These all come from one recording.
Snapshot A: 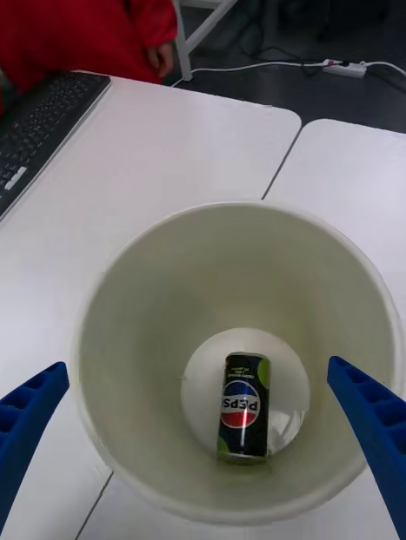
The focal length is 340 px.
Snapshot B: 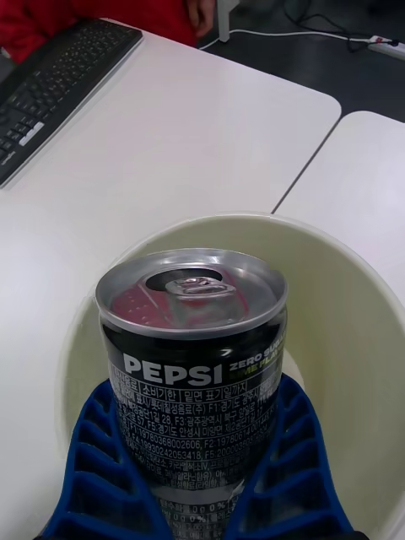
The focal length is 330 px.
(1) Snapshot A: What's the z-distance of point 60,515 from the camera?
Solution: around 14.9 inches
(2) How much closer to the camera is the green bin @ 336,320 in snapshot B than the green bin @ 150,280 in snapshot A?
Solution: 2.2 inches
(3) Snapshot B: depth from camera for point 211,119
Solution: around 22.5 inches
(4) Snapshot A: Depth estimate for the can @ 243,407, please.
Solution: around 13.0 inches
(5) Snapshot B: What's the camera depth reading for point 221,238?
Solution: around 9.5 inches
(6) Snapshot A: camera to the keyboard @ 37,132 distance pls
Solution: around 27.2 inches
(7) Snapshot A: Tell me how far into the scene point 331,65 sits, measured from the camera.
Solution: around 73.8 inches
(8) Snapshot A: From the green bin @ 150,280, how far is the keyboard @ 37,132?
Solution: around 22.3 inches
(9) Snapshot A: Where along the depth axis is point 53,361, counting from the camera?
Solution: around 18.4 inches
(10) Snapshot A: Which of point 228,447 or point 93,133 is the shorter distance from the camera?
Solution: point 228,447
